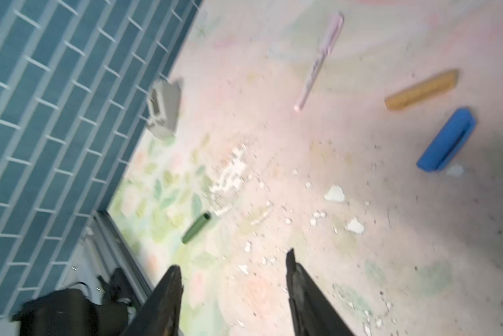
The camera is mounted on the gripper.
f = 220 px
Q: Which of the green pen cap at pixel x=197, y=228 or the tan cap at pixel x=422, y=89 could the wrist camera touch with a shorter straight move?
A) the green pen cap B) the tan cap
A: B
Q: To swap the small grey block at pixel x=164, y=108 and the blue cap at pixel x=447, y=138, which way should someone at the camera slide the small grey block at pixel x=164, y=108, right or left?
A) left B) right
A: B
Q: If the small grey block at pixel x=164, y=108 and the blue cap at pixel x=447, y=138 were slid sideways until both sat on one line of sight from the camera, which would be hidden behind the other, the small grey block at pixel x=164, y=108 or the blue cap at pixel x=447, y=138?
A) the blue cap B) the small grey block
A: B
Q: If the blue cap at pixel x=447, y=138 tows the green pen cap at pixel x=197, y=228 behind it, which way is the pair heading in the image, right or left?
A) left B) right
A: B
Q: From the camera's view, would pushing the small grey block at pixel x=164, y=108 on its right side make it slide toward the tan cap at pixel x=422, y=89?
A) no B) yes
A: A
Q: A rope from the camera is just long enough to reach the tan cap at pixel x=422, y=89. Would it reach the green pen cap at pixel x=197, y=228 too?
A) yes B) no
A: B
